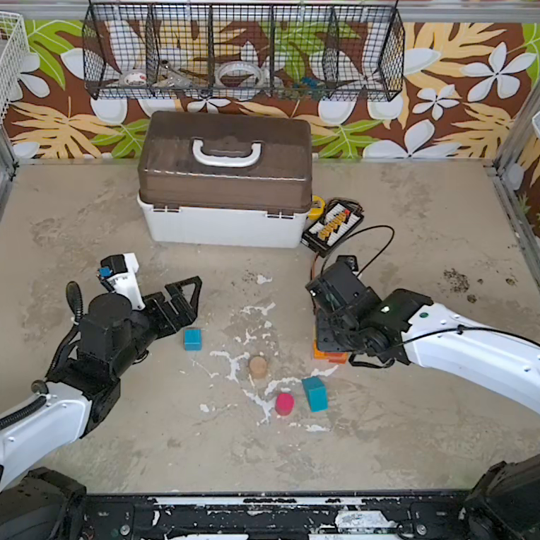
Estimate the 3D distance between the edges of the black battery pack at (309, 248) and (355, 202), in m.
0.15
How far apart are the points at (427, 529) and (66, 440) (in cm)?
53.9
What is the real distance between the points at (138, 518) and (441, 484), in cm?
46.3
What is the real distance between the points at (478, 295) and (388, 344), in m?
0.49
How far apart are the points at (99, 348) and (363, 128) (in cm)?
81.3
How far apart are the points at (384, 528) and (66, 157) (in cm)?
100.4
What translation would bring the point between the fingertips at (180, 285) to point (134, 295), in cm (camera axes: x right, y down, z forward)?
-6.0, 0.2, -8.8
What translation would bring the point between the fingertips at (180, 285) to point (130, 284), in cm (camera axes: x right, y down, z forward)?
-6.8, -1.4, -8.3
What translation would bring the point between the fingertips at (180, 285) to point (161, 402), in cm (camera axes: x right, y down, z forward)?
-3.4, 19.9, 1.4
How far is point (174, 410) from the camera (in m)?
0.87
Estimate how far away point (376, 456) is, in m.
0.82
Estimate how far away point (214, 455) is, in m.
0.83
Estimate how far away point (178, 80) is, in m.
0.97
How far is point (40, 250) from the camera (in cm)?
107.7
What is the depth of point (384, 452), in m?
0.83
